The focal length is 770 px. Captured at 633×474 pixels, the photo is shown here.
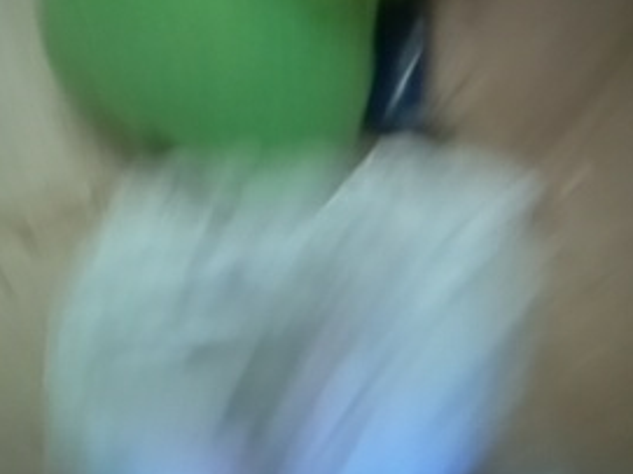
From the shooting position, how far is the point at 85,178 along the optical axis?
9.6cm

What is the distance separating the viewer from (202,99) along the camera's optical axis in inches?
3.06

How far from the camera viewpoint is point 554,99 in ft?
0.35

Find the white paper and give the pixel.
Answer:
(300, 409)

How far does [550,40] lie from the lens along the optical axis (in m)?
0.11

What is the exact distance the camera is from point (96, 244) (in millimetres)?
93

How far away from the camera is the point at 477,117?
105 mm

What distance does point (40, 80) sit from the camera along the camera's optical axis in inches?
3.79

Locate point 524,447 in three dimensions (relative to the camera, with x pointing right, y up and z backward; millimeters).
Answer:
(28, -28, -103)

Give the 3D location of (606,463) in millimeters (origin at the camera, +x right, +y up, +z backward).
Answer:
(40, -31, -106)

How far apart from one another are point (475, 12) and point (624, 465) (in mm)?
66

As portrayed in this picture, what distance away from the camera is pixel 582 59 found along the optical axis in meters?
0.11
